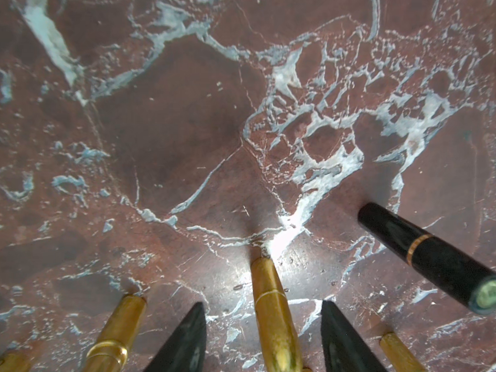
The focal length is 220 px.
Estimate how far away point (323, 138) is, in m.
0.144
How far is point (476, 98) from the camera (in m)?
0.155
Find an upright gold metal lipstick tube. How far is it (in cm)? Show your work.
Position in the image: (276, 330)
Opposite edges: (257, 325), (291, 317)
Span in the image = √((291 - 257)² + (325 - 317)²) = 35 px
Real span ≈ 1.8 cm
Distance = focal length · real span / span in the image = 220 · 1.8 / 35 = 11.3 cm
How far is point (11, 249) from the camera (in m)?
0.130
